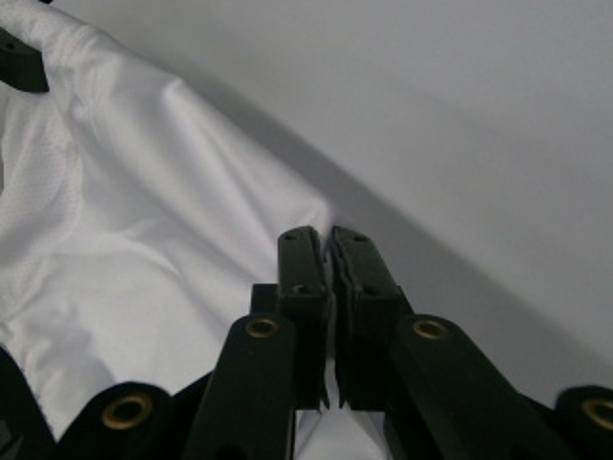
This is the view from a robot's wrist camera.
What's the camera's distance to the white cloth at (x=142, y=230)?
a. 5 inches b. 7 inches
=> b.
Need depth of the spot at pixel (x=284, y=238) from the camera.
a. 4 inches b. 7 inches c. 11 inches
=> a.
Estimate the distance between the camera and the spot at pixel (x=228, y=184).
a. 2 inches b. 5 inches c. 11 inches d. 24 inches
=> b.
How far does the camera sit from the spot at pixel (x=349, y=156)?
a. 4 inches b. 3 inches c. 7 inches d. 5 inches
=> c.
If you stretched a string from the spot at pixel (x=451, y=127) straight to the white cloth at (x=142, y=230), how long would it be?
a. 20 inches b. 11 inches c. 6 inches
=> c.
In this picture, how far from the camera is the spot at pixel (x=451, y=127)?
a. 15 inches b. 7 inches c. 31 inches
=> b.
Work out how far the spot at pixel (x=284, y=238) is from the spot at pixel (x=612, y=363).
a. 3 inches b. 4 inches c. 6 inches d. 2 inches
=> b.
Which is the closer of the two, the spot at pixel (x=464, y=219) or the spot at pixel (x=612, y=363)?
a. the spot at pixel (x=464, y=219) b. the spot at pixel (x=612, y=363)
=> b.
